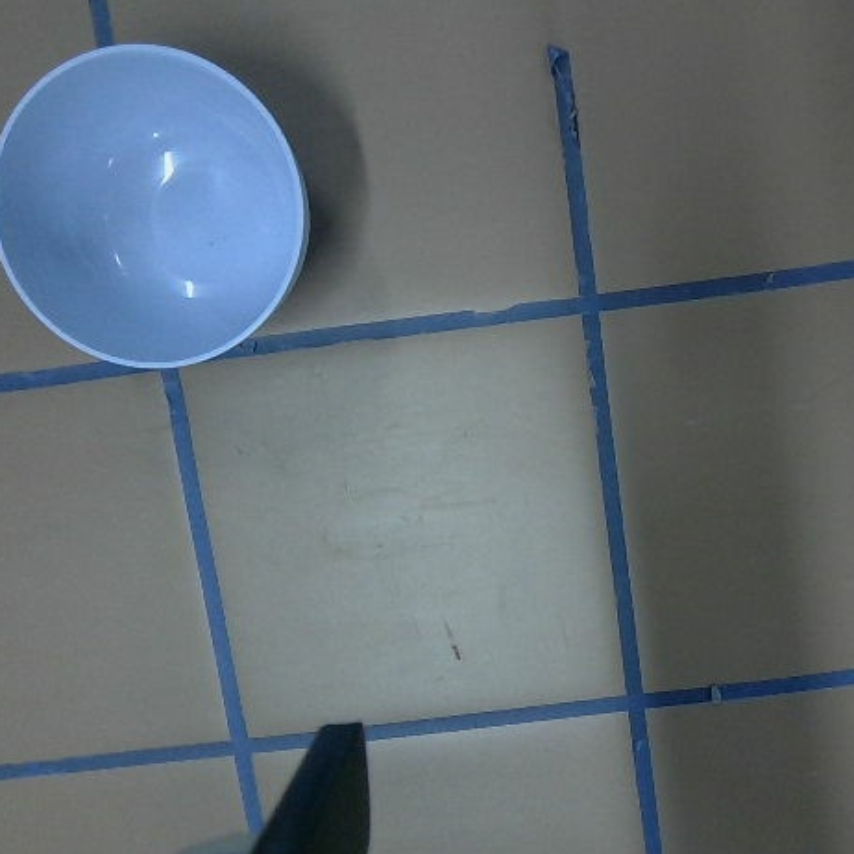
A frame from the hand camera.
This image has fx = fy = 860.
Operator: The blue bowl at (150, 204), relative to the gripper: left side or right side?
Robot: left
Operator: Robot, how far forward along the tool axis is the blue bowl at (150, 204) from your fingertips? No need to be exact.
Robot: 0.32 m
